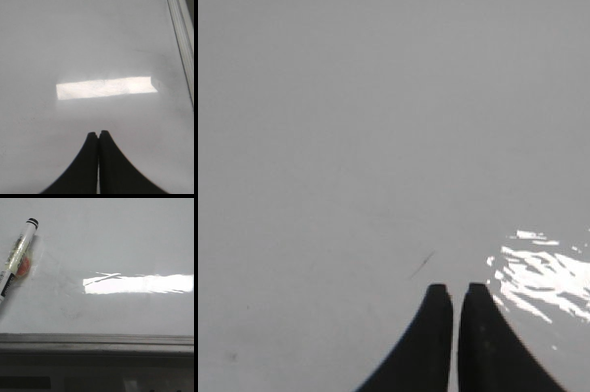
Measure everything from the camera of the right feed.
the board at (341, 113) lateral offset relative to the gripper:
7 centimeters to the left
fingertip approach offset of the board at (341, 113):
18 centimeters
